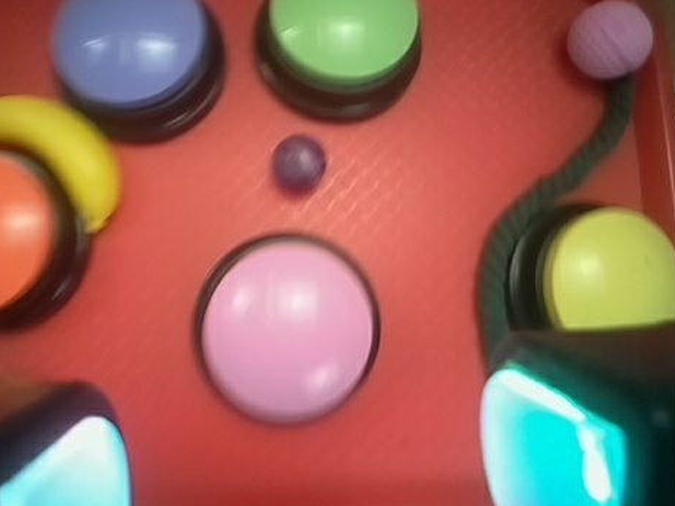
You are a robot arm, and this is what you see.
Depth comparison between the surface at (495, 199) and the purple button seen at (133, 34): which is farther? surface at (495, 199)
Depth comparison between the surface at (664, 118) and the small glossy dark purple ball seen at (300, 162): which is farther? surface at (664, 118)
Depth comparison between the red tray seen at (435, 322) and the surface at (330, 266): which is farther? red tray seen at (435, 322)
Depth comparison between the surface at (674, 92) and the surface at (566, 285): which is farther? surface at (674, 92)
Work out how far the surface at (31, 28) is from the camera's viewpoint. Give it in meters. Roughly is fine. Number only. 0.24
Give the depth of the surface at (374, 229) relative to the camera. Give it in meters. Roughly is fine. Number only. 0.24
